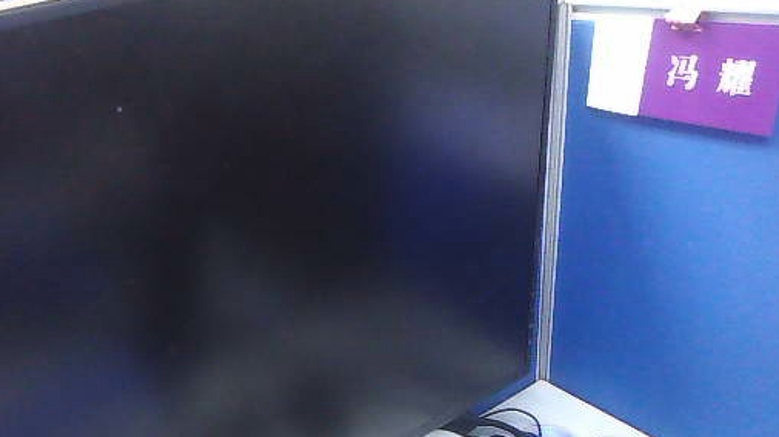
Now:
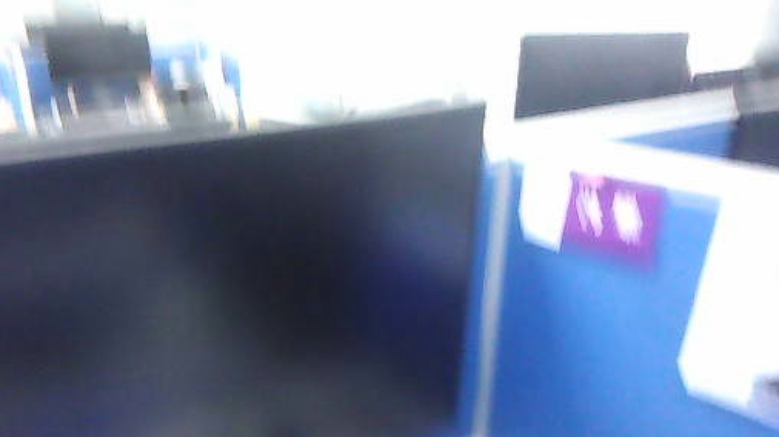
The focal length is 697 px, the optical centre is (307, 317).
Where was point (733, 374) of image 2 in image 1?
out of view
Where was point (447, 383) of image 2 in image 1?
[516, 330]
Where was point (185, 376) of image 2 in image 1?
[174, 374]
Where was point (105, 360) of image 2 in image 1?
[54, 372]
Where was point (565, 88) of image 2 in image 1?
out of view
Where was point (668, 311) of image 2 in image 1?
out of view
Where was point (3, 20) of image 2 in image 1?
out of view
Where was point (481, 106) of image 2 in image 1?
out of view
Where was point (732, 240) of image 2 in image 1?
out of view
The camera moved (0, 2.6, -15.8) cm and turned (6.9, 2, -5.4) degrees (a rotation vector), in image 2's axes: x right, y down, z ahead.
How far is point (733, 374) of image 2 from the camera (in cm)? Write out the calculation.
Match in image 1: out of view, so can't triangulate
Depth ~ 70.7 cm
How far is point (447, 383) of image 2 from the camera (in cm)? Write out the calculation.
Match in image 1: (516, 330)
Lens distortion: small
With the camera's turn undone = (516, 330) rotated by (-6.9, -2, 5.4) degrees = (486, 433)
Shift in y = 433 - 383 = 50 px
Pixels from centre = 433 - 317 = 116 px
Depth = (focal length * move down - pixels from centre * move ahead) / shift = (697 * 2.6 - 116 * (-15.8)) / 50 = (1812.2 - (-1832.8)) / 50 = 3645 / 50 = 72.9 cm
